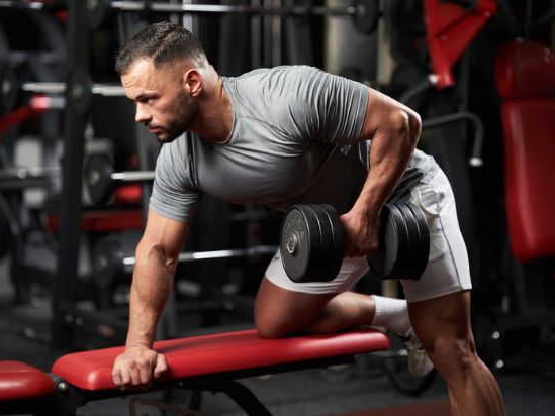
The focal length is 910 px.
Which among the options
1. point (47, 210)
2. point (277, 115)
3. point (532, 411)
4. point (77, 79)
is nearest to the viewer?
point (277, 115)

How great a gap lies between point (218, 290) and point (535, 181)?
145 cm

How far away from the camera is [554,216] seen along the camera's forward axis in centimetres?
329

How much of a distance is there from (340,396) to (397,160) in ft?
4.48

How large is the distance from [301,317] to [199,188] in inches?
16.8

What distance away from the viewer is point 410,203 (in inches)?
81.8

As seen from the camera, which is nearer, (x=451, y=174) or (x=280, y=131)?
(x=280, y=131)

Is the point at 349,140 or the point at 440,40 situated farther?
the point at 440,40

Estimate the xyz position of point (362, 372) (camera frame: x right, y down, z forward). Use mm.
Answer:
(314, 607, 3377)

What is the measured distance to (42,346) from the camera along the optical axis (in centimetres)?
391

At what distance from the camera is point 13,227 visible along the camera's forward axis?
4.84 m

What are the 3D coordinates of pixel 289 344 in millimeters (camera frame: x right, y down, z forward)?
(29, 330, 2203)

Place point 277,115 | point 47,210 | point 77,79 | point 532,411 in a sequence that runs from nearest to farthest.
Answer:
point 277,115
point 532,411
point 77,79
point 47,210

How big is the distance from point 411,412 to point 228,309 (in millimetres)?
1626

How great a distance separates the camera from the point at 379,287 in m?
3.52

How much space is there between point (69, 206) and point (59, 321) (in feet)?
1.59

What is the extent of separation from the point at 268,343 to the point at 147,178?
1232mm

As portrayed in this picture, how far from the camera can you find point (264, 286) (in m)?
2.38

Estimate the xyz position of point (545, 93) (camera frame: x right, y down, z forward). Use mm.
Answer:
(993, -425, 3384)

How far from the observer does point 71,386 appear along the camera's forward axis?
1.97 meters

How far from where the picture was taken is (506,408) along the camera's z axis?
2.96m

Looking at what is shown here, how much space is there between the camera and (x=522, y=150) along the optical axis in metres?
3.32

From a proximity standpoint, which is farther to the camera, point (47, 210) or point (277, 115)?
point (47, 210)
